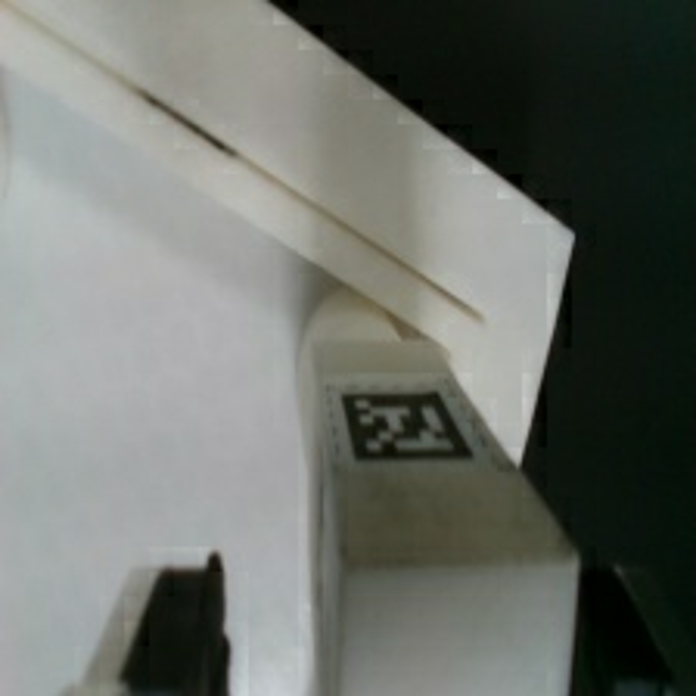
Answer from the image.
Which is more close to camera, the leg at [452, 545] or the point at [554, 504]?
The leg at [452, 545]
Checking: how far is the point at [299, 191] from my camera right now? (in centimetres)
~11.7 centimetres
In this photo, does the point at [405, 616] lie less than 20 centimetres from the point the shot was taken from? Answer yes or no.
Yes
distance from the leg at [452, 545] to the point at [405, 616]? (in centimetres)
~0.9 centimetres
